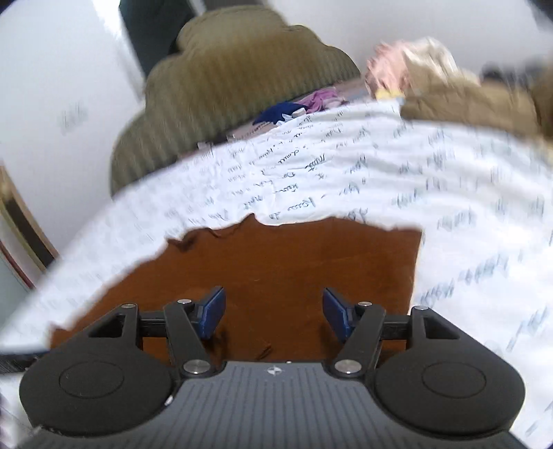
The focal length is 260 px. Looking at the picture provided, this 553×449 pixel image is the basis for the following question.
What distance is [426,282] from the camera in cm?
18.5

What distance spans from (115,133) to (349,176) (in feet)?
4.231

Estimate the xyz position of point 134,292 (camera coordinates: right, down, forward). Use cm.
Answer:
(-20.6, 9.1, 33.5)

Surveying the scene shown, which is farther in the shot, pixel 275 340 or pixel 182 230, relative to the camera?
pixel 182 230

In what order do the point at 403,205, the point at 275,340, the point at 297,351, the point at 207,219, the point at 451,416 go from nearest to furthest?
the point at 451,416 < the point at 297,351 < the point at 275,340 < the point at 403,205 < the point at 207,219

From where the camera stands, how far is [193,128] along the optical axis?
1.309 meters

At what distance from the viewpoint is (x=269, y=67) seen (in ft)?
4.745

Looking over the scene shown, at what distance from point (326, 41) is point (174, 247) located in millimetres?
2138

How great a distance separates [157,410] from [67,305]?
0.537 metres

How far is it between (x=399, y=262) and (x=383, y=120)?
0.386 metres

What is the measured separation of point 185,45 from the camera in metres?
1.122

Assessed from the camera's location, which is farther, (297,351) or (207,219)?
(207,219)

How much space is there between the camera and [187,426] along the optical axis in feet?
0.120

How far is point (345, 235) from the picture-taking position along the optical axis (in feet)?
0.877

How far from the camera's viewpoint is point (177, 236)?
0.438 meters

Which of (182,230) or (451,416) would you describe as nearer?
(451,416)

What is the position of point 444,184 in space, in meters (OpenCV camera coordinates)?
(0.203, -0.055, 0.252)

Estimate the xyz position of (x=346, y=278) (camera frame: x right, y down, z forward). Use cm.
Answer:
(6.5, 4.1, 21.8)

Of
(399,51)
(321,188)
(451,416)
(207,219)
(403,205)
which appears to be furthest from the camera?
(399,51)

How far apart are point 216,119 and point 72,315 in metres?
1.297

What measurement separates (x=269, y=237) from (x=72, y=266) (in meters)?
0.547

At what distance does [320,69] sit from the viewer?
1680 millimetres

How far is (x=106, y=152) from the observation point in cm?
111.0
